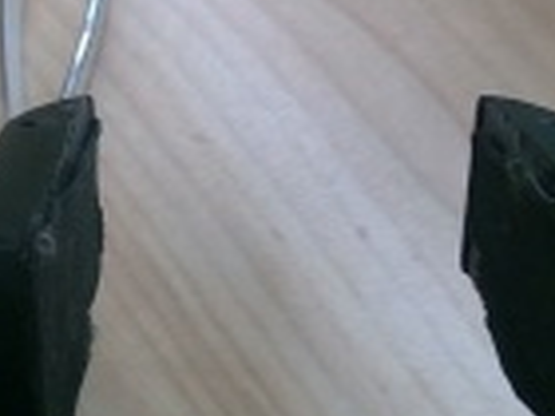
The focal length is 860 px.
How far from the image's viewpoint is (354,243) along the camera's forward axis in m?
0.181

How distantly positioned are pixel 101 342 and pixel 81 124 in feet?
0.280

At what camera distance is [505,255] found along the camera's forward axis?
0.098 metres

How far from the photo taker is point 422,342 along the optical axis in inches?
7.09

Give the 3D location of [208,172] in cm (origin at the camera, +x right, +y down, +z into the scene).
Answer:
(-1.5, -0.8, 18.0)

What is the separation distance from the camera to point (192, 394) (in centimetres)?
17.4

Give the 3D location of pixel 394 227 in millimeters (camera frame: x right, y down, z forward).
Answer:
(24, 4, 183)

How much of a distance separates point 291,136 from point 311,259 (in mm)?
26

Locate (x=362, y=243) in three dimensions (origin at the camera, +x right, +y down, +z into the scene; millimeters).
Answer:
(17, 7, 181)

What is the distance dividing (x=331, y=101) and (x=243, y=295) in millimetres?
45

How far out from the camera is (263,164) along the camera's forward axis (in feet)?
0.595

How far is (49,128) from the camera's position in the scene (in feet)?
0.308

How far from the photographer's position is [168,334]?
175mm

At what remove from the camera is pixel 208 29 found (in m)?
0.184

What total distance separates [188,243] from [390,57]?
59mm

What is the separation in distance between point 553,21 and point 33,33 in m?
0.114

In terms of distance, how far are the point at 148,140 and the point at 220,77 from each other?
21 millimetres

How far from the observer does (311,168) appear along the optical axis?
0.598 ft
